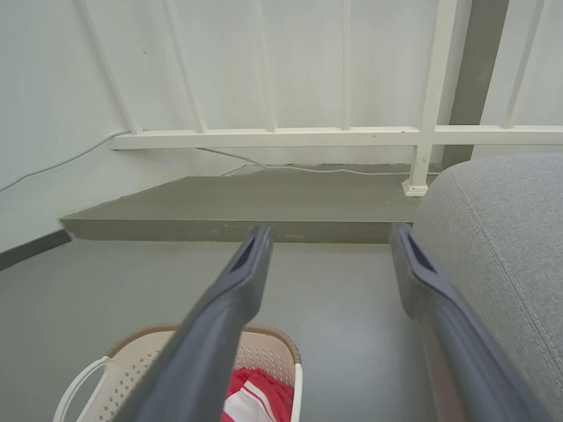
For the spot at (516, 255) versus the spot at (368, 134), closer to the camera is the spot at (516, 255).
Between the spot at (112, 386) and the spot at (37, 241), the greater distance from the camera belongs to the spot at (37, 241).
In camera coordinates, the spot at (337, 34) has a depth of 81 centimetres.
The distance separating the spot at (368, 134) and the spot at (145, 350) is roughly 63 centimetres.
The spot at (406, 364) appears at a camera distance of 49 centimetres.
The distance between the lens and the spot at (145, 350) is 47 centimetres.
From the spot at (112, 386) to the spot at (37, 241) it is 64 centimetres.
